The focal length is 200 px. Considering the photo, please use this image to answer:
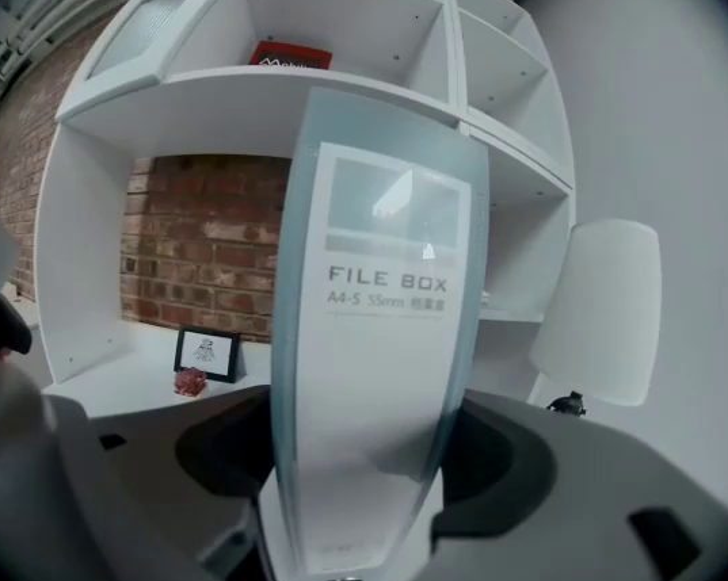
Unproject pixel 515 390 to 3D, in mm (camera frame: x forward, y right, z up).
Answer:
(356, 324, -215)

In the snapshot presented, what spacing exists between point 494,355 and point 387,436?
1.638 feet

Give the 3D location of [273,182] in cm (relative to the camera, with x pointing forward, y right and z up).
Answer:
(44.9, -22.6, 27.0)

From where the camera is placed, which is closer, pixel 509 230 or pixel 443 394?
pixel 443 394

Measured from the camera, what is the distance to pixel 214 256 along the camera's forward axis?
1.473ft

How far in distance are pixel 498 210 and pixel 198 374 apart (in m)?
0.746

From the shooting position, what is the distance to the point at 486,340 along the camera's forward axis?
470 millimetres

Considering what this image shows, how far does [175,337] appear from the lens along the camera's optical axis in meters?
0.383

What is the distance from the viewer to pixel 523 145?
233 millimetres

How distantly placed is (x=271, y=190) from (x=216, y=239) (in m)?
0.188

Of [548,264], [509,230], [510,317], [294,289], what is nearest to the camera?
[294,289]

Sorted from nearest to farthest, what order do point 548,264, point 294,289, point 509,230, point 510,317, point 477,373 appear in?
point 294,289, point 510,317, point 548,264, point 509,230, point 477,373

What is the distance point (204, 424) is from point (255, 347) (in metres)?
0.447

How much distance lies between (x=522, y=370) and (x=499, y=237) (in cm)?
31.7

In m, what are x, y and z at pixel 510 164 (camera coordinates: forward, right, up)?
(0.256, 0.235, 0.200)

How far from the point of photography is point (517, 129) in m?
0.365

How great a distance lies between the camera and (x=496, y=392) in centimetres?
40.3

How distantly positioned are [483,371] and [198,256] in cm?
78.6

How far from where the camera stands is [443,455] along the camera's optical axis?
6.6 cm

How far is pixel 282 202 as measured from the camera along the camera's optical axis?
462mm

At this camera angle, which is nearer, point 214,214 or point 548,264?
point 548,264

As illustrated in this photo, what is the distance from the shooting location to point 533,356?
209 millimetres

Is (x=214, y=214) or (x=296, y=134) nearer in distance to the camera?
(x=296, y=134)
